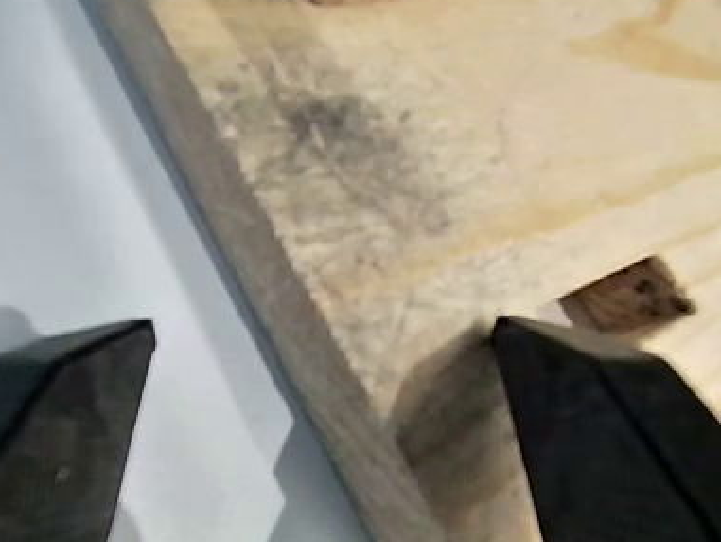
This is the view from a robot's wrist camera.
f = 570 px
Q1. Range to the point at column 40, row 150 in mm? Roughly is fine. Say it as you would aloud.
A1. One hundred twenty-three millimetres.

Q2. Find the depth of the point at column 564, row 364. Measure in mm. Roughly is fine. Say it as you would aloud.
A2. Seventy-nine millimetres.

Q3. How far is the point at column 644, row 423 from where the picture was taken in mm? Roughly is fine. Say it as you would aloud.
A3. Sixty-four millimetres.

